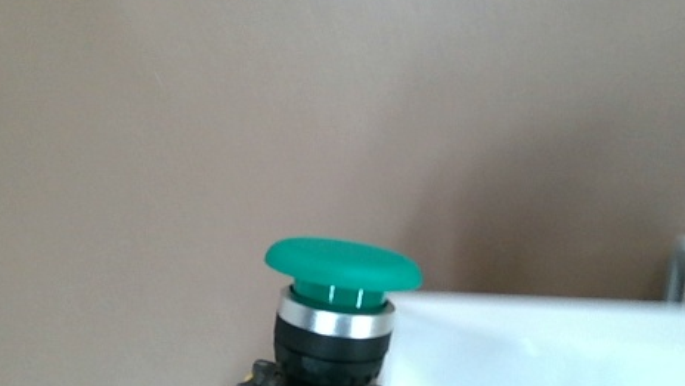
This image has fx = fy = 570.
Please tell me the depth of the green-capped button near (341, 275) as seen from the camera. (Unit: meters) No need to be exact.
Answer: approximately 0.14 m
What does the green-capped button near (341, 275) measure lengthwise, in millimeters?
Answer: approximately 38 mm
